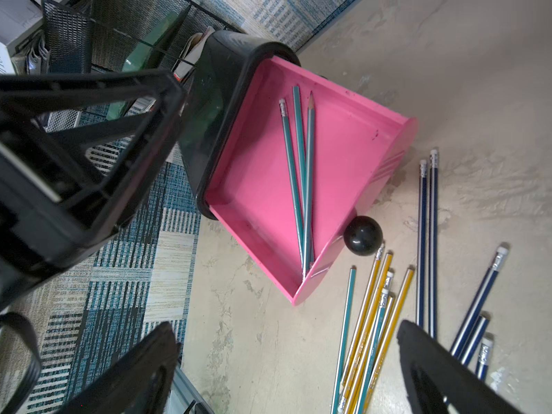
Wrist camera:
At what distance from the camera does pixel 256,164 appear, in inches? 11.2in
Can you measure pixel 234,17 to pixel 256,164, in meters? 0.377m
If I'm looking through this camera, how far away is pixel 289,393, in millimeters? 356mm
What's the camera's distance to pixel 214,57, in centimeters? 30.5cm
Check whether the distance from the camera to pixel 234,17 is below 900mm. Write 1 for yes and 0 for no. 1
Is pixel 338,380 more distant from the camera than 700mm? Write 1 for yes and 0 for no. 0
